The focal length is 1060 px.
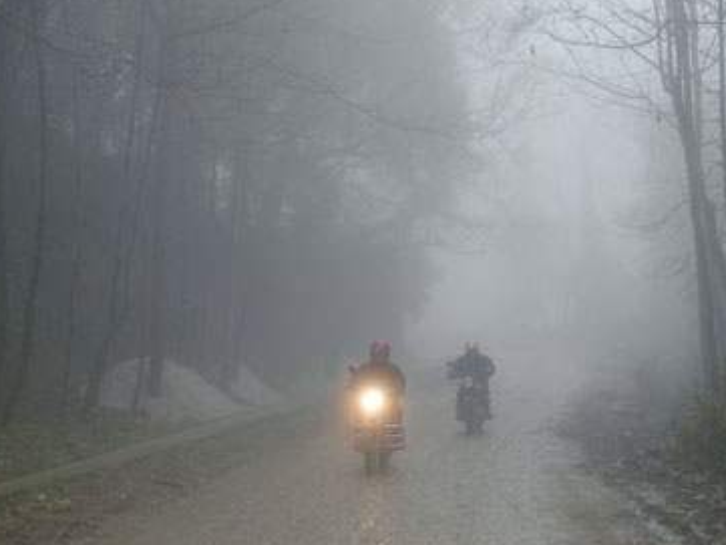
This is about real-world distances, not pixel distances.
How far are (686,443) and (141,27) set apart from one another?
37.3ft

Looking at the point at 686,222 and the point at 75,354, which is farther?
the point at 686,222

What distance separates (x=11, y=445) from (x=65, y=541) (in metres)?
6.37

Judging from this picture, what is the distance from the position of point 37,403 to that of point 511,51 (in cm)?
1096

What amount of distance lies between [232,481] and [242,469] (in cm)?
122

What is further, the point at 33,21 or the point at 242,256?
the point at 242,256

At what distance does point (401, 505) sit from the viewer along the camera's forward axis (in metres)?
11.0

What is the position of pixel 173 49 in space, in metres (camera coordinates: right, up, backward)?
(-3.63, 4.30, -20.66)

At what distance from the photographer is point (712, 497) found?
1169cm

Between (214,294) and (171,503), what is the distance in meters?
20.3

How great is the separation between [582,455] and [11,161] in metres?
14.5

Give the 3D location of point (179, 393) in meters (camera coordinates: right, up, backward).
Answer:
(-3.86, -2.56, -22.92)

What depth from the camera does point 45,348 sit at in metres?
21.5

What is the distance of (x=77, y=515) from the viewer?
36.2 feet

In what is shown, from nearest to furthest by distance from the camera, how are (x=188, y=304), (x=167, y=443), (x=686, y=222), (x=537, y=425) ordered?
(x=167, y=443) < (x=537, y=425) < (x=188, y=304) < (x=686, y=222)

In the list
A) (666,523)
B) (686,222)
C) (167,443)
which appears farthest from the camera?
(686,222)

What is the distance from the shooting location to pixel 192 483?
13.4 metres

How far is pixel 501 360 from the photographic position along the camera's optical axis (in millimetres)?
54815

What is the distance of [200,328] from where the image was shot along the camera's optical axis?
2942cm

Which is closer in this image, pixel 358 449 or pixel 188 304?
pixel 358 449

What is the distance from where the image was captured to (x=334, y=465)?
14.7 metres

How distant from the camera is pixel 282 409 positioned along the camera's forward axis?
2425 cm

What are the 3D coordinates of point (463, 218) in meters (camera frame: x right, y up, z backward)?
(3.80, 2.05, -39.86)
